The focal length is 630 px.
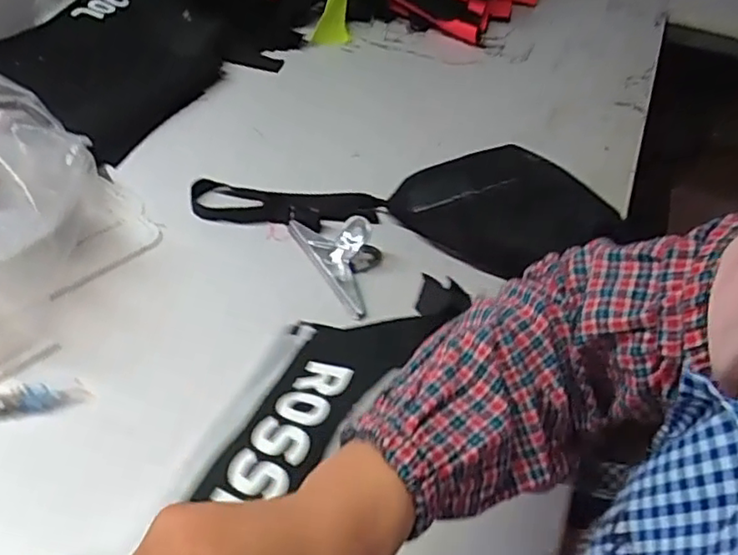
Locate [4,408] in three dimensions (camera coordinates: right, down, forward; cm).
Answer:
(-29.6, 10.6, 50.8)

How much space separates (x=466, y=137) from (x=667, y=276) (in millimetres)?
876

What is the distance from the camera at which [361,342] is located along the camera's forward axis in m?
0.53

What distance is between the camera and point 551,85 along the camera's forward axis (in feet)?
3.89

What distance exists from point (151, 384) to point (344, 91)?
2.188ft

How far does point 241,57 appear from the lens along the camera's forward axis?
1.00m

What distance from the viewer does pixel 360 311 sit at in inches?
24.66

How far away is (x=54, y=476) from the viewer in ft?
1.57

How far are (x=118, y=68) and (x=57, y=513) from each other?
72.6cm

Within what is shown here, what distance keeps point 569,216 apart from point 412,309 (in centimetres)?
20.7

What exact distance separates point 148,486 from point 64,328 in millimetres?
184

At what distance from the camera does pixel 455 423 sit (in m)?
0.31

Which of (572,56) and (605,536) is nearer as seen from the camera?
(605,536)

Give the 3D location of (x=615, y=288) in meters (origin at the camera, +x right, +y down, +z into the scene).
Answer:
(0.132, 0.006, 0.336)

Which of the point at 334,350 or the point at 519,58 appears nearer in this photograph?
the point at 334,350

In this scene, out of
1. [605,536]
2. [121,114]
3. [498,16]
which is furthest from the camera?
[498,16]

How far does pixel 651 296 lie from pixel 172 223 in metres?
0.53

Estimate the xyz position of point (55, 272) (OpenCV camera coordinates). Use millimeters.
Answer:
(-300, -4, 600)

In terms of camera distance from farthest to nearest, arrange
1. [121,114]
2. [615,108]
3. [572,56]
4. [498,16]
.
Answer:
[498,16]
[572,56]
[615,108]
[121,114]

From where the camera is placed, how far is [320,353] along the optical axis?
0.54 metres

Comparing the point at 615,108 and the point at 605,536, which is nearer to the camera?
the point at 605,536

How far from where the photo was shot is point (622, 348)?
329 mm

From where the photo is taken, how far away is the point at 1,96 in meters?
0.70
